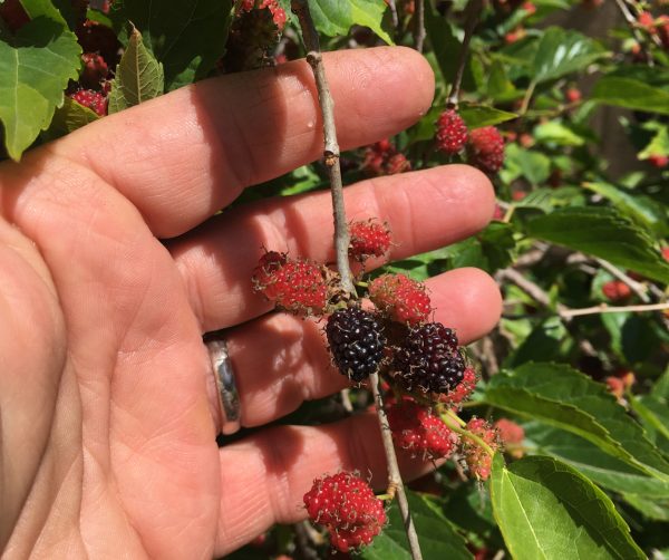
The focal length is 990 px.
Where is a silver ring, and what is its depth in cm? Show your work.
Pixel: (224, 386)
Edges: (216, 338), (233, 433)
Size in the image = √((233 − 216)² + (433 − 338)²) = 97 px
Real size ≈ 2.3 cm
Depth = focal length × real size ÷ size in the image = 990 × 2.3 ÷ 97 = 23.5 cm
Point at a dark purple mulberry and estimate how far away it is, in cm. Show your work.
Pixel: (356, 341)
Edges: (347, 308), (364, 379)
Size in the image = √((364 − 347)² + (379 − 308)²) = 73 px
Real size ≈ 1.4 cm
Depth = focal length × real size ÷ size in the image = 990 × 1.4 ÷ 73 = 19.0 cm
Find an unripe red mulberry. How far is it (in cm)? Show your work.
Pixel: (486, 148)
Edges: (483, 127), (491, 173)
Size in the image = √((491 − 483)² + (173 − 127)²) = 47 px
Real size ≈ 1.1 cm
Depth = focal length × real size ÷ size in the image = 990 × 1.1 ÷ 47 = 23.2 cm
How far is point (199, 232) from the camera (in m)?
0.234
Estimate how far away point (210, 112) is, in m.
0.213
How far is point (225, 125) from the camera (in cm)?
21.5
